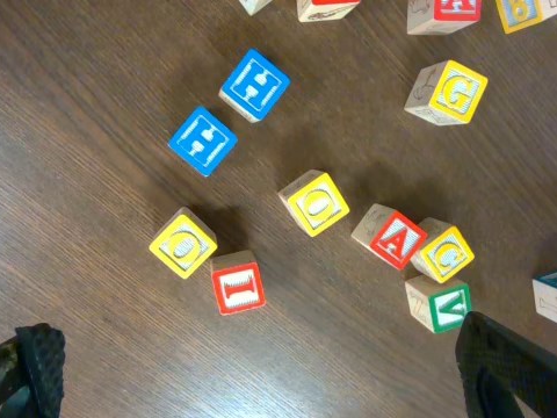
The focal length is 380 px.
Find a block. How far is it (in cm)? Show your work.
Position in the image: (185, 243)
Edge pixels: (165, 224), (202, 261)
Span in pixels = sqrt((202 - 165)^2 + (261 - 224)^2) = 52 px
True span ≈ 3.2 cm
Depth = focal length * true span / span in pixels = 380 * 3.2 / 52 = 23.4 cm
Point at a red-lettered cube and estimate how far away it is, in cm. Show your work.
Position in the image: (237, 276)
Edge pixels: (213, 288), (260, 277)
Span in pixels = sqrt((260 - 213)^2 + (288 - 277)^2) = 48 px
True span ≈ 3.0 cm
Depth = focal length * true span / span in pixels = 380 * 3.0 / 48 = 23.8 cm
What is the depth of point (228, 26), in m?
0.24
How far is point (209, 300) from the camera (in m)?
0.27
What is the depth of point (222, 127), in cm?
22.1
